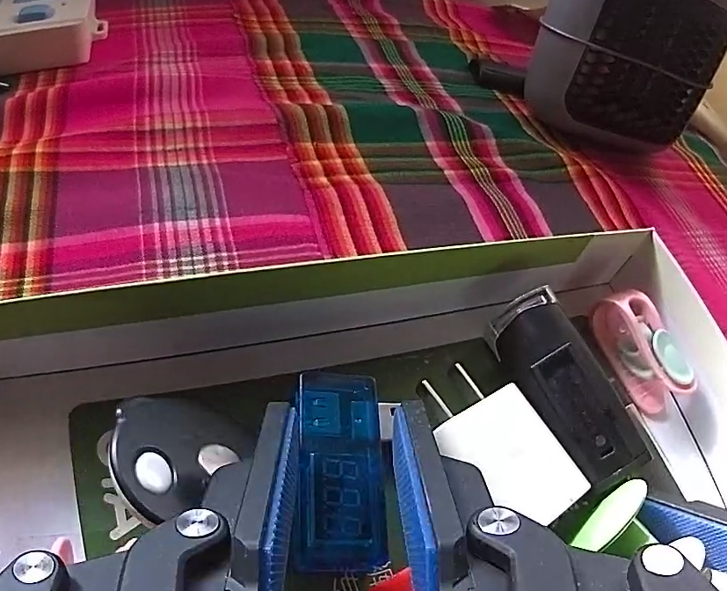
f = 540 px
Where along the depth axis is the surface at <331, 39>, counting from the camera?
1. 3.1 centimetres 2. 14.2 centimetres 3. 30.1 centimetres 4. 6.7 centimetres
3. 30.1 centimetres
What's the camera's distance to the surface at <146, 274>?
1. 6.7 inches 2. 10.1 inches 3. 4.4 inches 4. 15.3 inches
1. 6.7 inches
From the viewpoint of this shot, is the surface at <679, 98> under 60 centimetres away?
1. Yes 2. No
1. Yes
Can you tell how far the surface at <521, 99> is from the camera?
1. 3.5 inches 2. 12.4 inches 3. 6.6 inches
2. 12.4 inches
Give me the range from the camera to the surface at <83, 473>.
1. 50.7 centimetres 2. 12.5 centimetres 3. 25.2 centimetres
2. 12.5 centimetres
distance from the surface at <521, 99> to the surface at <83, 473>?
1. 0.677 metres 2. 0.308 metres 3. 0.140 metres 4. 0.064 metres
2. 0.308 metres
